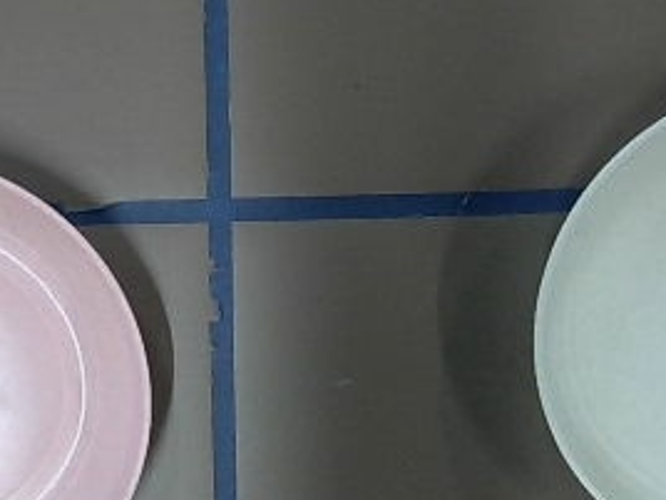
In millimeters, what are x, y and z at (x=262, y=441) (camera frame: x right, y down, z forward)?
(-30, 82, 491)

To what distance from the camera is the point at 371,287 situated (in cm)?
48.6

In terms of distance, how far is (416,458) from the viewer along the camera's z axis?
1.627ft

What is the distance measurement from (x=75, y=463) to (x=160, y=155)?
13.5cm

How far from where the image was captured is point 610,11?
1.572 feet

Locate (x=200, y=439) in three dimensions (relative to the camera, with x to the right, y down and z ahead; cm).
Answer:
(-5.7, 8.1, 48.9)

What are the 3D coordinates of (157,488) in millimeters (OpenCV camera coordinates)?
(-76, 103, 491)

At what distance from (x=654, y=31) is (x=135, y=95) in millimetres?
211

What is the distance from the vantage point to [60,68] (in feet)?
1.53

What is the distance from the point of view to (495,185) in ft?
1.59

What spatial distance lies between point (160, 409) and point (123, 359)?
3.1cm

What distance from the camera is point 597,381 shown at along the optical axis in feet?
1.60

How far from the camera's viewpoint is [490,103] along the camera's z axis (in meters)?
0.48

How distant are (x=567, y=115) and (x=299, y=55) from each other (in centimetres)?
11.2

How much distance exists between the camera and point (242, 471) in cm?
49.2

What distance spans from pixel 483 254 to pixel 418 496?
0.11 meters

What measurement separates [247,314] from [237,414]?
0.143 ft

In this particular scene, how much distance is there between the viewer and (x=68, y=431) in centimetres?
48.1
